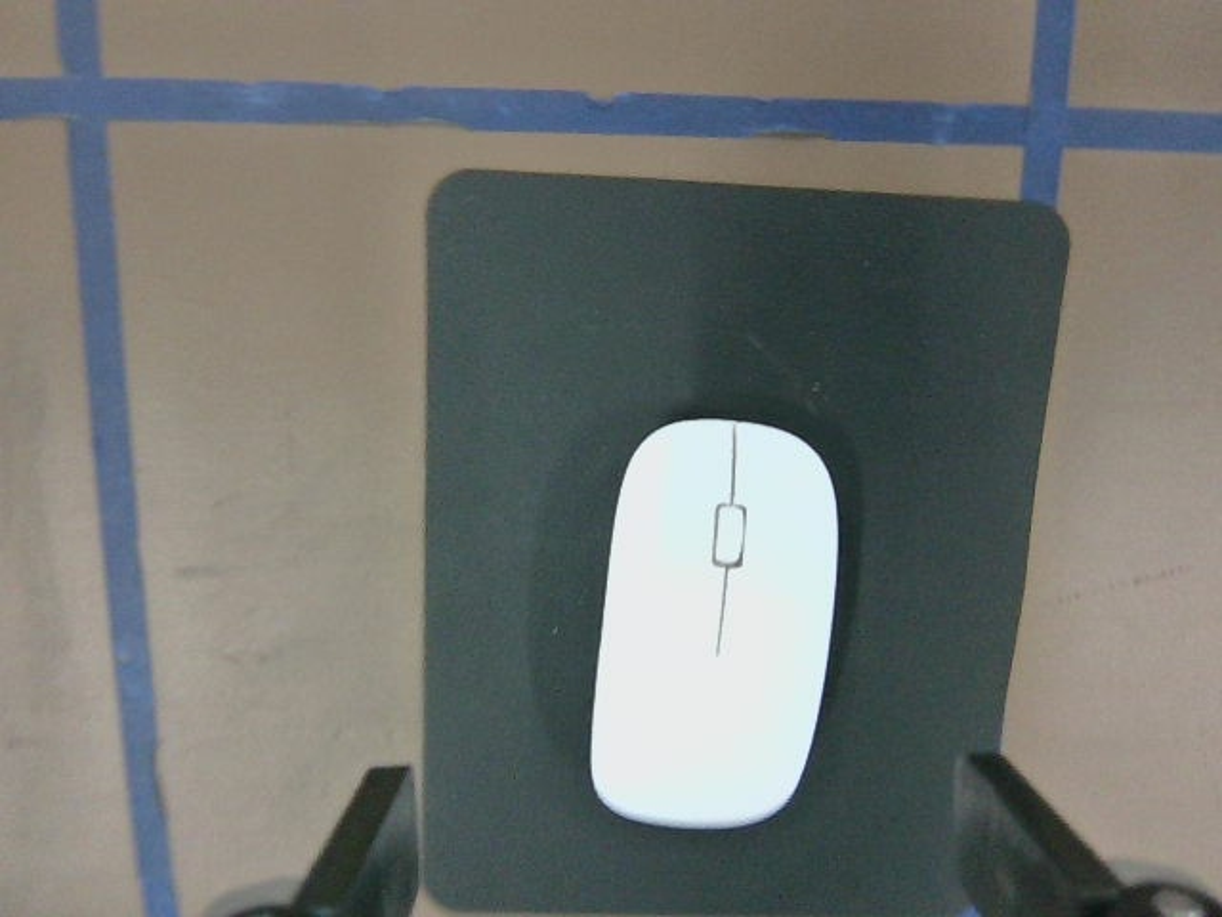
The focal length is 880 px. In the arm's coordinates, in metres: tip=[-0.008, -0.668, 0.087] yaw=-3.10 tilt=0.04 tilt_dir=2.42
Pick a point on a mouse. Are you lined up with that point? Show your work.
Mouse: pixel (718, 602)
Where the gripper would land: (658, 665)
Error right in the picture ≈ 0.015 m
Error up in the picture ≈ 0.016 m
Picture right, in the arm's axes = (cos(yaw), sin(yaw)) = (cos(-3.10), sin(-3.10)) = (-0.999, -0.042)
Picture up, in the arm's axes = (-sin(yaw), cos(yaw)) = (0.042, -0.999)
Move = error right × picture right + error up × picture up = 0.015 × (-0.999, -0.042) + 0.016 × (0.042, -0.999) = (-0.014, -0.017) m
New position = tip + move = (-0.008, -0.668) + (-0.014, -0.017) = (-0.022, -0.685) m
Distance to move = √((-0.014)² + (-0.017)²) = 0.022 m
Lined up (within 0.02 m)? 0.022 ≥ 0.02, so no
